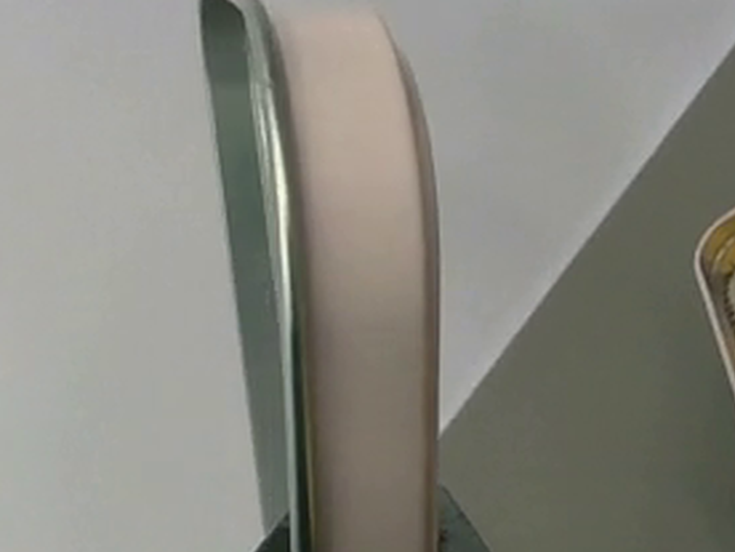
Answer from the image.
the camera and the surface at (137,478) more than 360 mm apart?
Yep

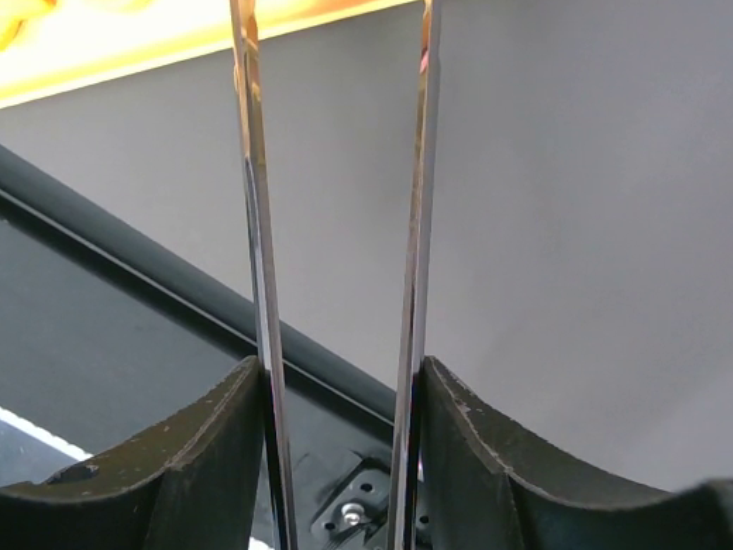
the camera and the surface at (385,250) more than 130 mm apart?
Yep

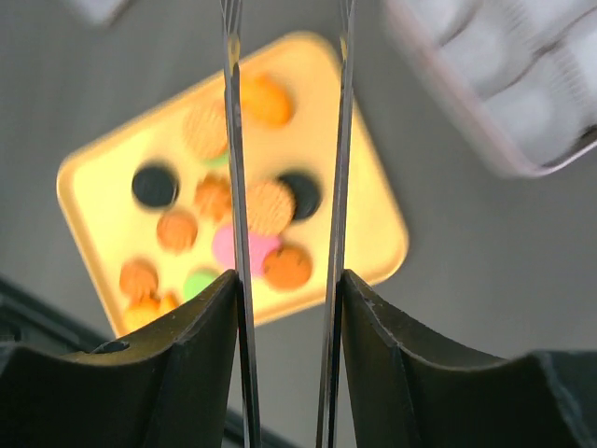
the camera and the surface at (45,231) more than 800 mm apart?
Nope

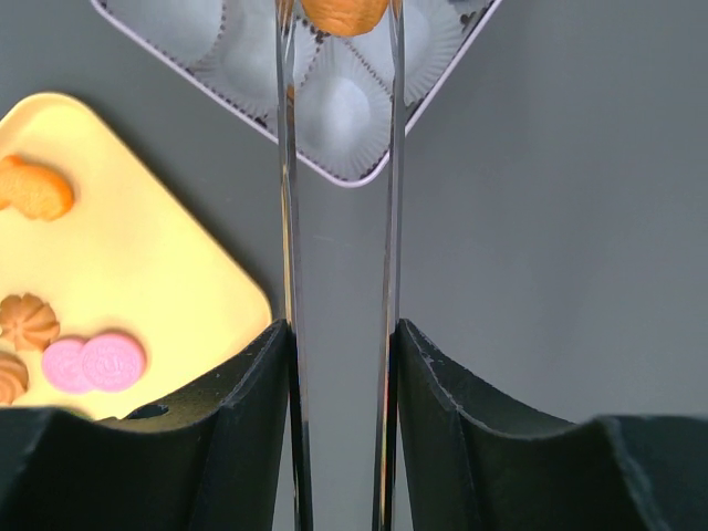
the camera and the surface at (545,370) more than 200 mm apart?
Yep

